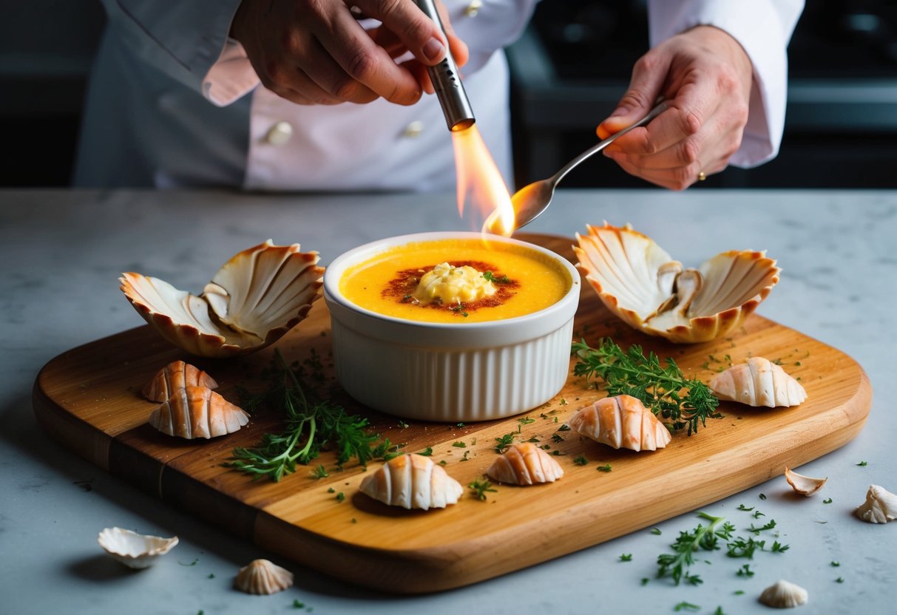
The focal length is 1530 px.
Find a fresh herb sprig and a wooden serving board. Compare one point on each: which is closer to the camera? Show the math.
Fresh herb sprig: pixel (303, 430), depth ≈ 61.9 cm
Wooden serving board: pixel (472, 525), depth ≈ 55.7 cm
Depths: 55.7 < 61.9
Answer: wooden serving board
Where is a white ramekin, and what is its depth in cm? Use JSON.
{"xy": [449, 350], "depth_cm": 61.7}
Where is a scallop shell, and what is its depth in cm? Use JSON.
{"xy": [233, 302], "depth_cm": 70.7}
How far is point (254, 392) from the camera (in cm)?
65.6
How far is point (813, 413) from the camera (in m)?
0.631
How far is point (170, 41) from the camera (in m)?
0.776
